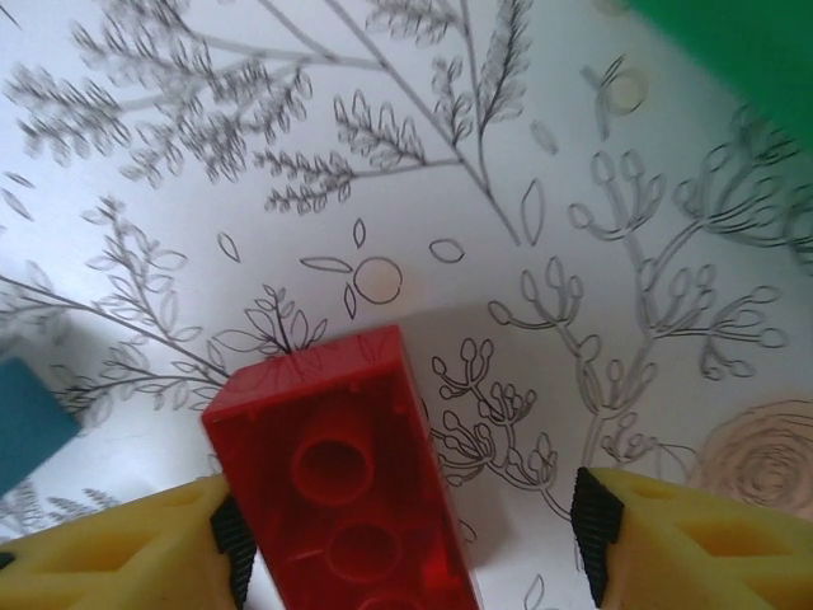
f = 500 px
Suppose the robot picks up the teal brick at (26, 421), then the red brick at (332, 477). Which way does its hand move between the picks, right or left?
right
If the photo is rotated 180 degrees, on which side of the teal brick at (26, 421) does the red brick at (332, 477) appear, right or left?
left
